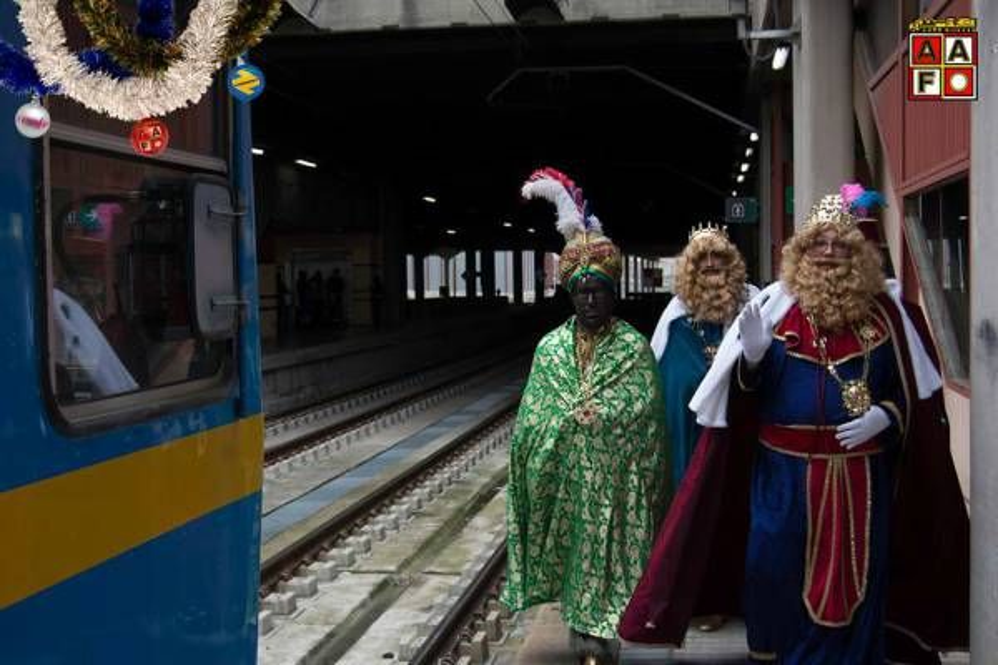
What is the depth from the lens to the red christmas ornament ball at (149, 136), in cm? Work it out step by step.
Edges: (129, 136), (169, 136)
Physical span across the line of sight ≈ 8.8 cm
Span in pixels = 169 - 129 = 40 px
Focal length ≈ 1190 px
Depth = focal length * physical span / span in pixels = 1190 * 8.8 / 40 = 261.8 cm
